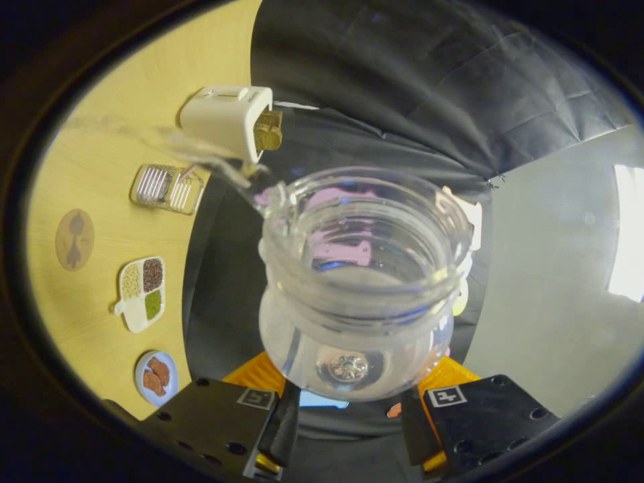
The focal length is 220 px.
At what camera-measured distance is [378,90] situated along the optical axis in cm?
63.6

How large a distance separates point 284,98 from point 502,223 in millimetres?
1414

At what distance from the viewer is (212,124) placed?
315mm

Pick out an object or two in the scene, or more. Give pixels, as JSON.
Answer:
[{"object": "yellow table", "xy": [100, 161]}, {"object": "round coaster", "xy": [75, 239]}, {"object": "clear cup", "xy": [168, 189]}]

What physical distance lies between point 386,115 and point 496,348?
160.4 cm

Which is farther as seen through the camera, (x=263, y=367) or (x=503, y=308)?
(x=503, y=308)

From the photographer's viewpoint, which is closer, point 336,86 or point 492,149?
point 336,86

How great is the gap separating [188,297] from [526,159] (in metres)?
1.689

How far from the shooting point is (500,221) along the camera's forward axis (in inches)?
40.45

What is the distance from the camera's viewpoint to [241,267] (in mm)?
686

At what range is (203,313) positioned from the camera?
627 millimetres

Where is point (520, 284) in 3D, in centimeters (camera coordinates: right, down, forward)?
(112.7, 27.4, 86.0)

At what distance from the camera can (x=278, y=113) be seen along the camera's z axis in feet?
1.309

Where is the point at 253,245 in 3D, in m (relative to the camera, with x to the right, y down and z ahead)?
(-0.227, 0.012, 0.707)

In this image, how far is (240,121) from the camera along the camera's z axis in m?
0.311

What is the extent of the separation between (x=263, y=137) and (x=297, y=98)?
527 millimetres

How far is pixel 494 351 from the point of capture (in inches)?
34.87

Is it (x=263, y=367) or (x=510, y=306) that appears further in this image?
(x=510, y=306)
